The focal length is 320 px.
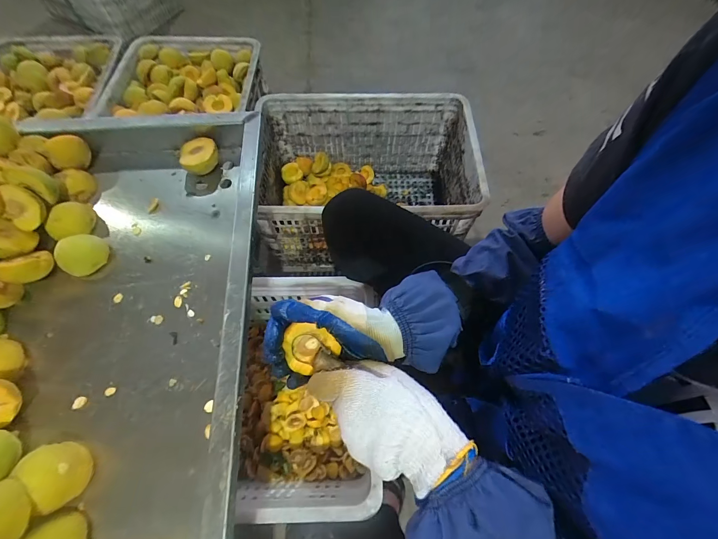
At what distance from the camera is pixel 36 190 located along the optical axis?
44.3 centimetres

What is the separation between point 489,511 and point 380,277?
424 mm

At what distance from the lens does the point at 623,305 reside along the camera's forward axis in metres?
0.183

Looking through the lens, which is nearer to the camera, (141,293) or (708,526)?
(708,526)

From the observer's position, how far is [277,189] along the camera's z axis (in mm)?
883

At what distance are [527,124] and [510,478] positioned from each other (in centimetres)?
114.4

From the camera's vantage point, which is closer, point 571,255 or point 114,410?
point 571,255

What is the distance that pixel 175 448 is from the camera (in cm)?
36.9

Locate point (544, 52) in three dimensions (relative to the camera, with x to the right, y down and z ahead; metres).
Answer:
(0.687, -0.801, 1.193)

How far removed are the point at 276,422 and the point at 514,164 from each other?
986 millimetres

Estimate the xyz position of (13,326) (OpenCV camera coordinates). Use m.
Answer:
(-0.515, 0.084, 0.480)

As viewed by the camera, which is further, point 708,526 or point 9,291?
point 9,291

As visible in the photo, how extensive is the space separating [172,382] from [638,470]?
442 millimetres

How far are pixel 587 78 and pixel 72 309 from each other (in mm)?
1618

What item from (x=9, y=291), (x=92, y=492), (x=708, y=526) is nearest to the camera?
(x=708, y=526)

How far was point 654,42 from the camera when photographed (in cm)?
120.6

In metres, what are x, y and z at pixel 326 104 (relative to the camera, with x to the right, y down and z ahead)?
(-0.079, -0.405, 0.792)

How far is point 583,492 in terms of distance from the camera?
204 millimetres

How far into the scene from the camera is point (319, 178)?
0.949 m

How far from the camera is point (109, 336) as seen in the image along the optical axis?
1.406 feet

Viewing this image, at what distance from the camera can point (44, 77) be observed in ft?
2.685

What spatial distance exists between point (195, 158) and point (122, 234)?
0.525ft

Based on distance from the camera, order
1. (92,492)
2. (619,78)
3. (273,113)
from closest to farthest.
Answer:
(92,492)
(273,113)
(619,78)
